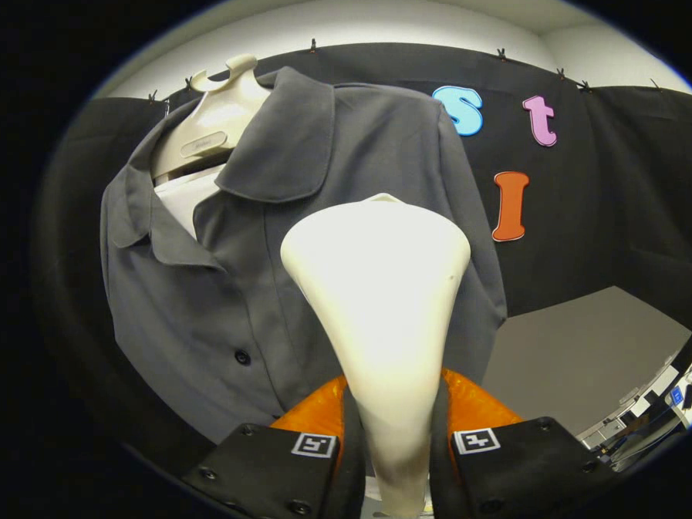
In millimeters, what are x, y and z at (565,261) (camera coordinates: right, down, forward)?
(1074, 7, 873)

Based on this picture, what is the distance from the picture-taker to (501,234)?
2.845ft

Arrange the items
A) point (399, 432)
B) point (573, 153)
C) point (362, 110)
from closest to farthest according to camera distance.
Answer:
1. point (399, 432)
2. point (362, 110)
3. point (573, 153)

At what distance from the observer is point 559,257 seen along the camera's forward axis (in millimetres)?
872

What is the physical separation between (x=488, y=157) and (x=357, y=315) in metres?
0.975

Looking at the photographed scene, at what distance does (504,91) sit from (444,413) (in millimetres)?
1224

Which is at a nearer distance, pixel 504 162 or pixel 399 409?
pixel 399 409

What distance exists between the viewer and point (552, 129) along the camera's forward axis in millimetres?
672

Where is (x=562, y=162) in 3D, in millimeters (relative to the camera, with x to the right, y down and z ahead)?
(964, -539, 725)

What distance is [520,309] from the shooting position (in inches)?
37.41

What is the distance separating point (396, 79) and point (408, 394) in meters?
1.041

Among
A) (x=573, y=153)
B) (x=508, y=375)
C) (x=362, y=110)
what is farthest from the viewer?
(x=573, y=153)

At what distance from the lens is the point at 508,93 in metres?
0.643

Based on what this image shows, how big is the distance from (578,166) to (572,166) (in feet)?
0.183

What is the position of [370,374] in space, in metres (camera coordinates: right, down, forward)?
(0.009, 0.058, 0.098)

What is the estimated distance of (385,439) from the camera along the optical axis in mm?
88

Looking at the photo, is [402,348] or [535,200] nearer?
[402,348]

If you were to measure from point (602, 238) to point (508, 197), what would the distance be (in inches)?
27.87

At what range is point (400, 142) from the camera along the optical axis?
180 mm

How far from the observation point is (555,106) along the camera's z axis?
0.616 meters

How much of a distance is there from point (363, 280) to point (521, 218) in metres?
1.047

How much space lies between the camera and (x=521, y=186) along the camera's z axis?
0.793 meters

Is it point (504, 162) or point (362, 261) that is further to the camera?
point (504, 162)
